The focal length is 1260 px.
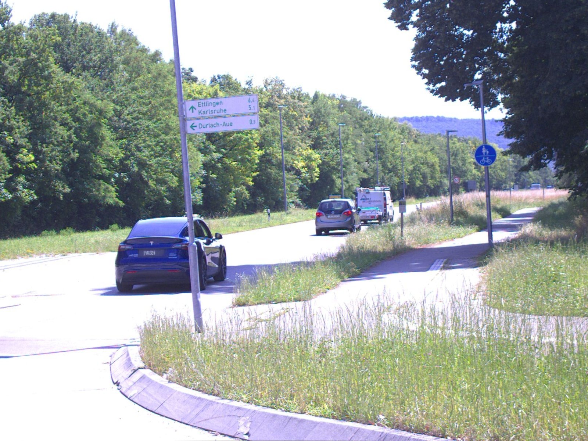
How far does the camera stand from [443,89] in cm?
3826

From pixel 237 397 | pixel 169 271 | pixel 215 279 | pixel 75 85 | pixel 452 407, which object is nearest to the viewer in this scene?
pixel 452 407

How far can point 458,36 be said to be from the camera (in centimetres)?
3591

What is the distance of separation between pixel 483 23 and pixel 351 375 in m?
28.1

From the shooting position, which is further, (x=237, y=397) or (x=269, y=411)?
(x=237, y=397)

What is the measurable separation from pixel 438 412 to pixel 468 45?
103 feet

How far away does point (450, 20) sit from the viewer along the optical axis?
3574 centimetres

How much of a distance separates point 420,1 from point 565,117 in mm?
6297

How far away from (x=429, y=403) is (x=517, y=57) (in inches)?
1418

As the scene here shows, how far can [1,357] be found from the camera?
588 inches

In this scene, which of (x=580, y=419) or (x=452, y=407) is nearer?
(x=580, y=419)

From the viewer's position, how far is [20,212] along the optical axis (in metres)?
70.7

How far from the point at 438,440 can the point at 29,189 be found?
64.8m

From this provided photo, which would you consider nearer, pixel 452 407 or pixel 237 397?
pixel 452 407

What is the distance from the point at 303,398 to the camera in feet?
28.4

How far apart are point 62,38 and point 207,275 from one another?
51.0 meters

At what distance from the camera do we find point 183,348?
11.6m

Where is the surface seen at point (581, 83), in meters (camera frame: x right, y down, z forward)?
(8.06, -3.80, 35.34)

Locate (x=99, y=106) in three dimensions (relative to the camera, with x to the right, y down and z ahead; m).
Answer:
(-12.13, -7.05, 78.29)

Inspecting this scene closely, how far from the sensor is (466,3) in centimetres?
3521

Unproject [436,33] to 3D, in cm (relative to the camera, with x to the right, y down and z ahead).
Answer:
(434, -567, 3848)

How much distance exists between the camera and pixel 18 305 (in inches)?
935

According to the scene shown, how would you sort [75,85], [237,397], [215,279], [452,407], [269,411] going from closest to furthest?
[452,407]
[269,411]
[237,397]
[215,279]
[75,85]
